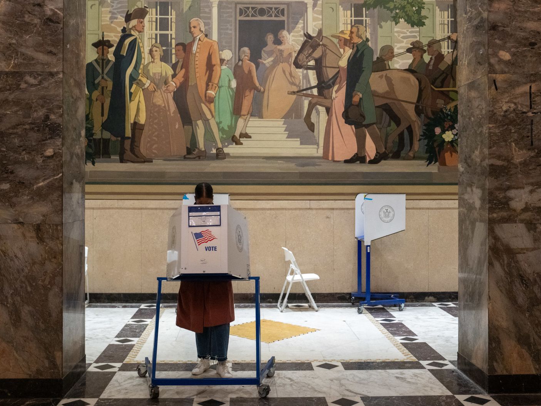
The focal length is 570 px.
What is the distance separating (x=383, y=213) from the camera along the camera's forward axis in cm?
772

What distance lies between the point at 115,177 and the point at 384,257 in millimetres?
4117

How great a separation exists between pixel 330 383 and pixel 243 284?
390cm

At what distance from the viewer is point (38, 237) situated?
4.17m

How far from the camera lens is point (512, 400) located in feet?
13.5

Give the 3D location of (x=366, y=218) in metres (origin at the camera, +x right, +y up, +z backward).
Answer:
(1.30, -0.22, -7.68)

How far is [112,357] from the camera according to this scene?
5.30 m

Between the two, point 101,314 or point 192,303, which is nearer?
point 192,303

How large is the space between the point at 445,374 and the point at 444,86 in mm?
4986

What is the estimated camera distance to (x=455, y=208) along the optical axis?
8443 millimetres

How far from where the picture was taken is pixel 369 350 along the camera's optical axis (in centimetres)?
561

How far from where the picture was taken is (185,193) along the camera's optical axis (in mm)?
8161

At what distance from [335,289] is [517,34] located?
4.95 meters

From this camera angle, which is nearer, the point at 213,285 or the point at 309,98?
the point at 213,285

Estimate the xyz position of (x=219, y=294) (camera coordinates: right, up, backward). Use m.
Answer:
(-0.40, -0.71, -4.41)

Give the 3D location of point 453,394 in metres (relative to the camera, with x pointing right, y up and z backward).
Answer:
(1.37, -1.44, -4.25)

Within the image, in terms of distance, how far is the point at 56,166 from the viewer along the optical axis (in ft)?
13.7

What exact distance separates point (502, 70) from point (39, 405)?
4178mm

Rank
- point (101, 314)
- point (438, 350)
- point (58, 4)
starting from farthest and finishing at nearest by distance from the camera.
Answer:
point (101, 314) > point (438, 350) > point (58, 4)

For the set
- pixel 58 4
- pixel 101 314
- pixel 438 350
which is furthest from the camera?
pixel 101 314

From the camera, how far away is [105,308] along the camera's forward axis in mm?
7895

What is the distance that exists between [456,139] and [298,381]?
5133mm

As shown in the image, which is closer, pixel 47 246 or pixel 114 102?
pixel 47 246
